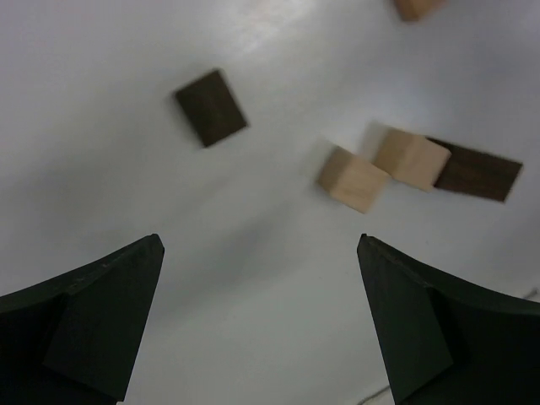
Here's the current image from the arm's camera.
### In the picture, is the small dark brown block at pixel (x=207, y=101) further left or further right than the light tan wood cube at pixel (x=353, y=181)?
left

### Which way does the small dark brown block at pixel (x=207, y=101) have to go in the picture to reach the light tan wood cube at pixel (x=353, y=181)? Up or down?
down

